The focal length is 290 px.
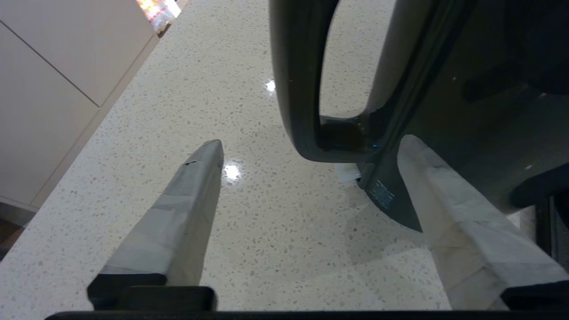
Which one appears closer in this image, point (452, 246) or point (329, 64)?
point (452, 246)

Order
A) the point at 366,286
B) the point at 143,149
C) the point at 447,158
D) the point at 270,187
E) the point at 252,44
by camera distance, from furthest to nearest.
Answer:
the point at 252,44, the point at 143,149, the point at 270,187, the point at 366,286, the point at 447,158

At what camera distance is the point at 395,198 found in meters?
0.216

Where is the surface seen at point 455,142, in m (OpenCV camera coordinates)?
(0.087, -0.011, 0.146)

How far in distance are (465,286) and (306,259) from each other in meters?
0.165

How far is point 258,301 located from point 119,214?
160 millimetres

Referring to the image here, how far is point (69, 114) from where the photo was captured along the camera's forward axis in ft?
4.036

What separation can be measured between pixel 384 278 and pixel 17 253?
339 millimetres

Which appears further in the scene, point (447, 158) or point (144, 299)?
point (447, 158)

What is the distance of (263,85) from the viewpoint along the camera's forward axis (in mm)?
328

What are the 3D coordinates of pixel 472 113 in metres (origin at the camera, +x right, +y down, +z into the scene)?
(0.084, -0.023, 0.128)

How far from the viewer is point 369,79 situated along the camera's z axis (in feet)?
1.036

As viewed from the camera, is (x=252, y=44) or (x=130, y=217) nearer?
(x=130, y=217)

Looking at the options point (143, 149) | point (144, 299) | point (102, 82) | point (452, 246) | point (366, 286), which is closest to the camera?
point (144, 299)

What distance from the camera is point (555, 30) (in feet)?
0.291

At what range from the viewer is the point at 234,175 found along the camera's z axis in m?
0.281

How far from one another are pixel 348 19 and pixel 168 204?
0.351m

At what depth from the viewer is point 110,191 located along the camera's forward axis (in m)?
0.289

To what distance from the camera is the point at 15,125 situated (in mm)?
1057

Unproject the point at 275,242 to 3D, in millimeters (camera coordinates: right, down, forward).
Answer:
(-8, 67, 249)

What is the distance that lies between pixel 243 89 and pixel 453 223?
0.278m

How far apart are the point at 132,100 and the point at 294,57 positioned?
301 millimetres

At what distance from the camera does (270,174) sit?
0.278 meters
